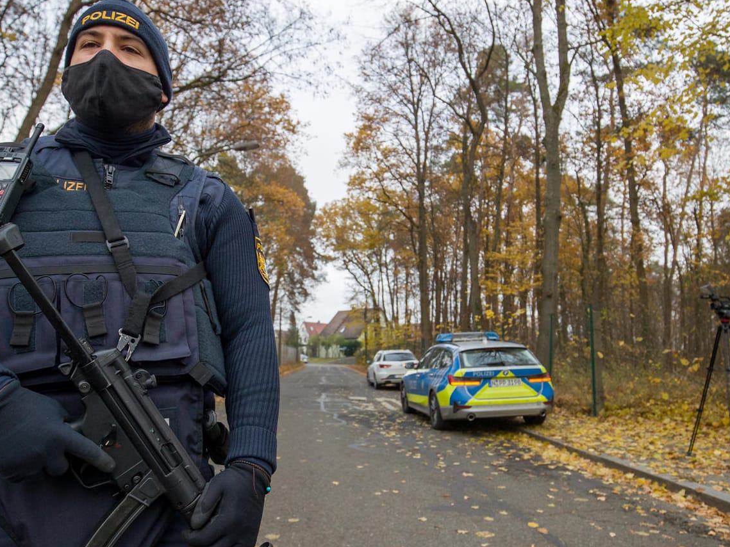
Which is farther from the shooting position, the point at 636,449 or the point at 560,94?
the point at 560,94

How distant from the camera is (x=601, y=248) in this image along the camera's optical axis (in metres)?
18.3

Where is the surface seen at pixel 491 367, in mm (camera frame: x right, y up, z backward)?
(2071, -1554, -10323)

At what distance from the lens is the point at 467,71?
17553 millimetres

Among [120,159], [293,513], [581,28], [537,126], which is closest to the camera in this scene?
[120,159]

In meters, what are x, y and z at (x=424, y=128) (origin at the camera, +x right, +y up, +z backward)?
(2.54, 6.19, -27.10)

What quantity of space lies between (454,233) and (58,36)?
2665 centimetres

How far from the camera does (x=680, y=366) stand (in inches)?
475

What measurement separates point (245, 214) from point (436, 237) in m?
30.4

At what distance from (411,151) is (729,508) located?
2413 centimetres

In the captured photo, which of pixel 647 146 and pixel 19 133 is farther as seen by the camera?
pixel 647 146

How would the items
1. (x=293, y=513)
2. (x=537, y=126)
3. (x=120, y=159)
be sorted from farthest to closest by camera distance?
(x=537, y=126) > (x=293, y=513) > (x=120, y=159)

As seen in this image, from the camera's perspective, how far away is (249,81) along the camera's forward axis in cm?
1601

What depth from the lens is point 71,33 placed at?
5.50 feet

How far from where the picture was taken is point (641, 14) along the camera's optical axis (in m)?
8.97

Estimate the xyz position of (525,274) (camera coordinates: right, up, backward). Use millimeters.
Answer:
(6447, -47, -25425)

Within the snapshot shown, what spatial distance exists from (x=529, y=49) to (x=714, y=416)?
12.2 metres

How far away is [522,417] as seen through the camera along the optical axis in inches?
426

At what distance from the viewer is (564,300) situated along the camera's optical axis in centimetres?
2851

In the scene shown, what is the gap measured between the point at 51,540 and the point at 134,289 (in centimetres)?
55

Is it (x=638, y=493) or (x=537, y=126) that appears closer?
(x=638, y=493)

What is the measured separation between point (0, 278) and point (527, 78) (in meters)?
23.7

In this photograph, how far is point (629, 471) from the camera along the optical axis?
7127 millimetres
